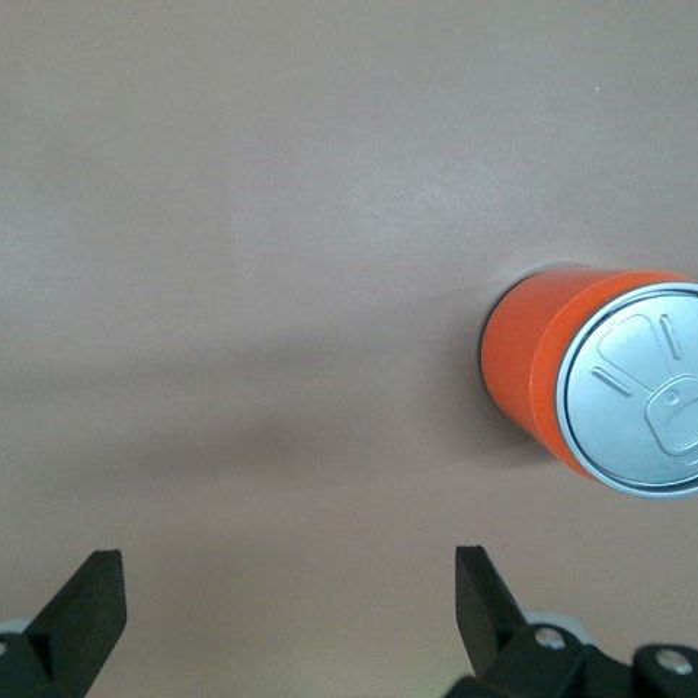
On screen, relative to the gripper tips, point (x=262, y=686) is lower.
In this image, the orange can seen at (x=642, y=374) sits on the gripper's right.
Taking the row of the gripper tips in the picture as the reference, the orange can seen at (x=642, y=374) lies above it.
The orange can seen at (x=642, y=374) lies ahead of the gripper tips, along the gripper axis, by 257 mm.
